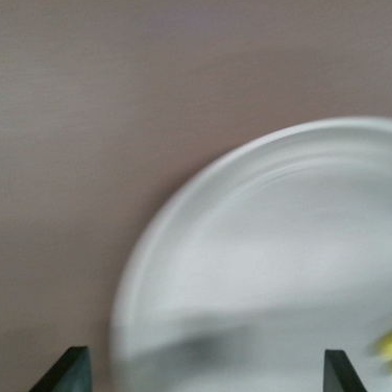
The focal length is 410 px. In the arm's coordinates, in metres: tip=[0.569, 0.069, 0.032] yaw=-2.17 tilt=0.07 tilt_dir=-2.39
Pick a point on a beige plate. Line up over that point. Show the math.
Beige plate: pixel (244, 232)
Where the gripper would land: (210, 327)
Gap right in the image: about 0.017 m
Gap up in the image: about 0.047 m
Image right, in the arm's axes = (cos(yaw), sin(yaw)) = (cos(-2.17), sin(-2.17)) = (-0.564, -0.826)
Image up, in the arm's axes = (-sin(yaw), cos(yaw)) = (0.826, -0.564)
Move = gap right * image right + gap up * image up = 0.017 * (-0.564, -0.826) + 0.047 * (0.826, -0.564) = (0.029, -0.041) m
New position = tip + move = (0.569, 0.069) + (0.029, -0.041) = (0.598, 0.028) m
Length of the move = sqrt(0.029^2 + (-0.041)^2) = 0.050 m
Lined up to begin with (within 0.02 m)? 0.050 >= 0.02, so no
